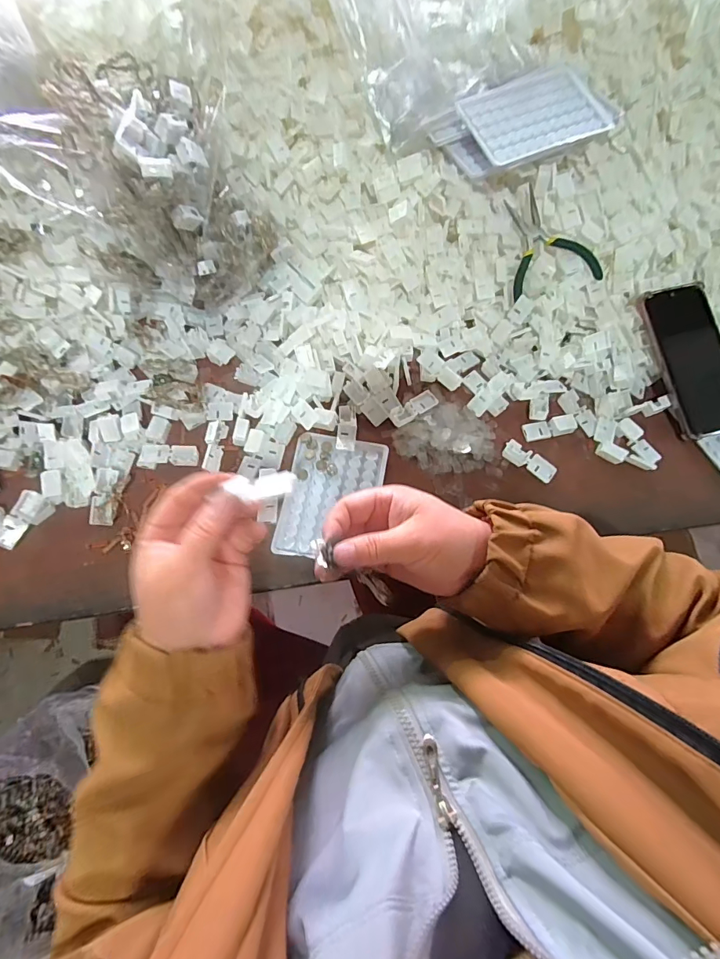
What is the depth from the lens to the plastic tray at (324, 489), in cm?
43.2
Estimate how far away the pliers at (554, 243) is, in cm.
46.9
